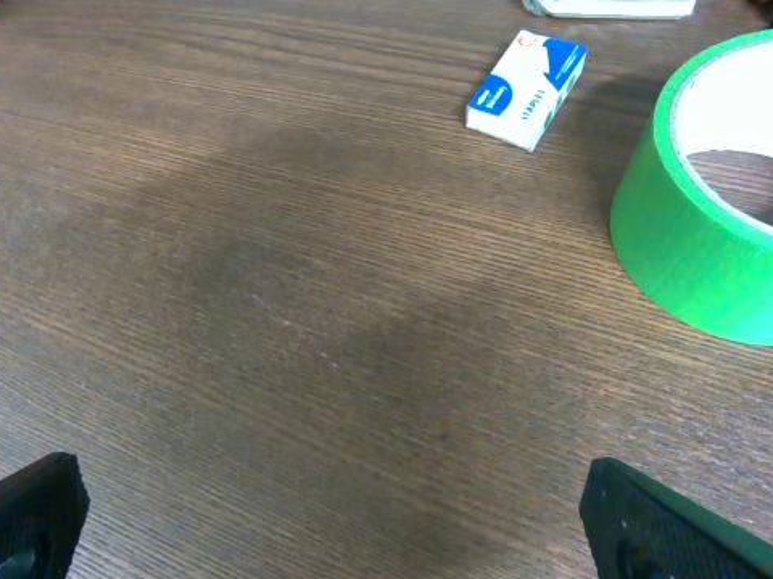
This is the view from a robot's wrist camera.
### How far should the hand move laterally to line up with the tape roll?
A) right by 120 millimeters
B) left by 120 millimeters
A)

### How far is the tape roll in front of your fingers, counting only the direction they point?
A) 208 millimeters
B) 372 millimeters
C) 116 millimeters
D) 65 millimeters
D)

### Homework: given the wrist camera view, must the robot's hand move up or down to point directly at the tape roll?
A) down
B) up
B)

